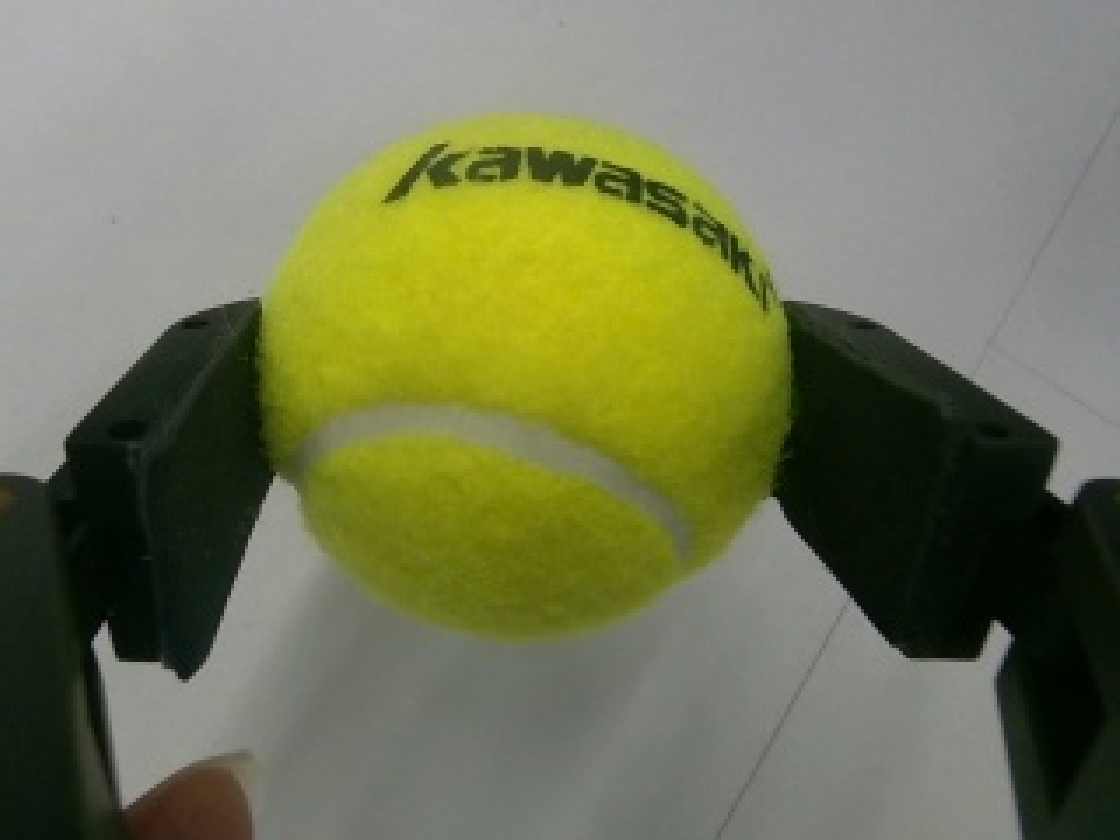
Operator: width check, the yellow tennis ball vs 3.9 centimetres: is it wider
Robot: yes
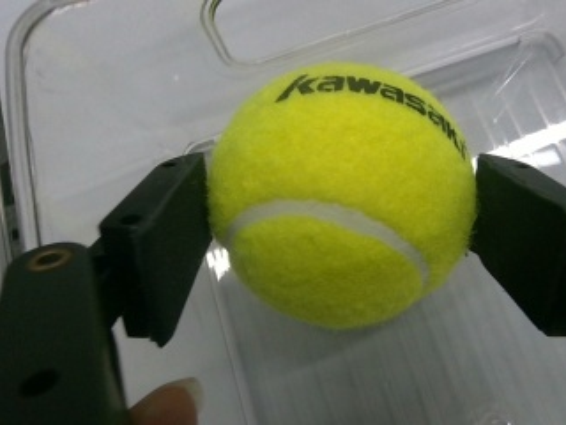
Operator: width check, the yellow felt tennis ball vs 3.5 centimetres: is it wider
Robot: yes
